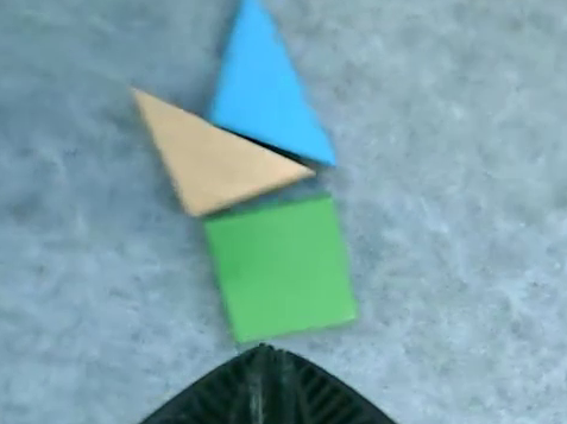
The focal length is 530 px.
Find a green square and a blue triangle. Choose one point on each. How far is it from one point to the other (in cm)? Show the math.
Green square: at (279, 255), depth ≈ 14.4 cm
Blue triangle: at (258, 103), depth ≈ 13.4 cm
Gap in the image plane ≈ 3.8 cm
Depth gap = 14.4 − 13.4 = 1.0 cm
Distance = √(gap in the image plane² + depth gap²) = √(3.8² + 1.0²) = 3.9 cm
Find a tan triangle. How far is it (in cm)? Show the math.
Position in the image: (219, 169)
Edge pixels: (187, 211), (224, 130)
Size in the image = √((224 − 187)² + (211 − 130)²) = 89 px
True size ≈ 2.3 cm
Distance = focal length × true size ÷ size in the image = 530 × 2.3 ÷ 89 = 13.7 cm
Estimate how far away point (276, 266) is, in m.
0.14
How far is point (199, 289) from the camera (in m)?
0.15
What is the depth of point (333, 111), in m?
0.14
